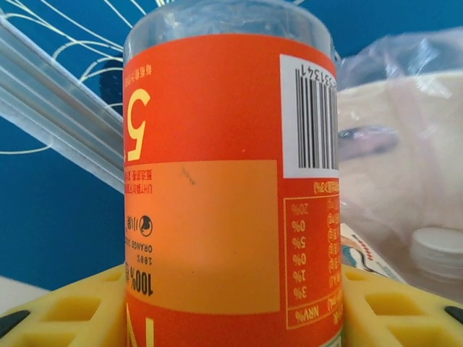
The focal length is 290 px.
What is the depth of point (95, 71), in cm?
22.0
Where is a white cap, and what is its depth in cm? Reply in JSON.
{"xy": [436, 249], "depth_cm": 18.6}
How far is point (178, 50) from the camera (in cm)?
6.1
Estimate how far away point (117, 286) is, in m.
0.074
